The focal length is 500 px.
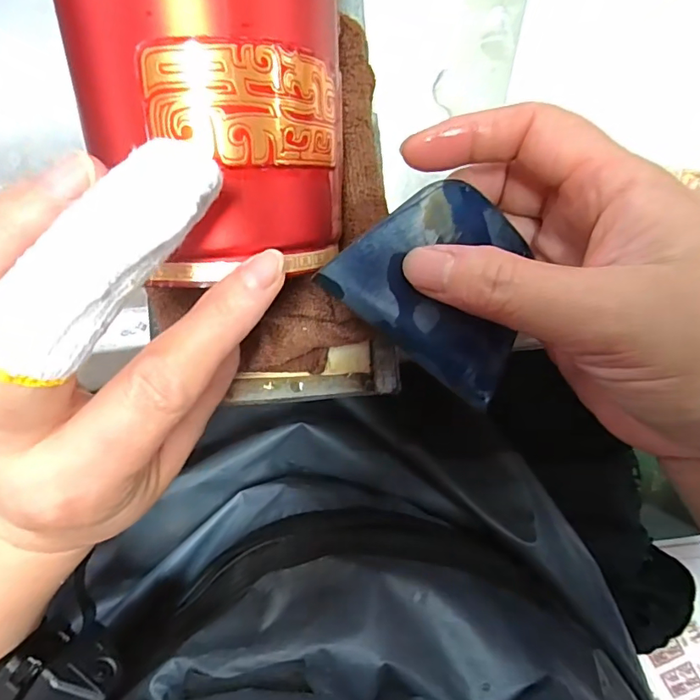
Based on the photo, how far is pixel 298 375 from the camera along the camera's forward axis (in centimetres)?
22.9

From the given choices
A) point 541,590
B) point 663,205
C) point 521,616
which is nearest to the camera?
point 663,205

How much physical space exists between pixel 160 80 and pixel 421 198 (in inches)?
3.24

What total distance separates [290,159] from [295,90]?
0.060 feet

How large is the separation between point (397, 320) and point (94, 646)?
8.01 inches

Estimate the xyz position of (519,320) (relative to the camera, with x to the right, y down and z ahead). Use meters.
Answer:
(0.050, -0.009, 0.147)

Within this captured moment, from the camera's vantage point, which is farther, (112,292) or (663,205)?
(663,205)

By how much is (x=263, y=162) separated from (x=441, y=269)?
6.2cm

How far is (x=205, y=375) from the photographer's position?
134 millimetres

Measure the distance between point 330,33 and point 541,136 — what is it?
75 millimetres

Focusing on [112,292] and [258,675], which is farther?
[258,675]

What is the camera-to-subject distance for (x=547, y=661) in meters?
0.228

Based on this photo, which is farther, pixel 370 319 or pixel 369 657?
pixel 369 657

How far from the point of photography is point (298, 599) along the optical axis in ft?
0.806

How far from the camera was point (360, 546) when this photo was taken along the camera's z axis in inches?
10.28

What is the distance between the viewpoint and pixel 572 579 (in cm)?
28.4

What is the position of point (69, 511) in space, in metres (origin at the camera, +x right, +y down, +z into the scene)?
(-0.075, 0.043, 0.134)

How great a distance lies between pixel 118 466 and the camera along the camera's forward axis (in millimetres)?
133

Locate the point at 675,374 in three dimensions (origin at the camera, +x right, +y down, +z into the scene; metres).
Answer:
(0.086, 0.006, 0.133)

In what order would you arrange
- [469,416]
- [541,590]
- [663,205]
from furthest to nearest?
[469,416] → [541,590] → [663,205]

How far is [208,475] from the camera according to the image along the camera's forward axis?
0.317m

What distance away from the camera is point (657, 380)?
0.136 meters

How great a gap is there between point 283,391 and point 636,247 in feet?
0.489
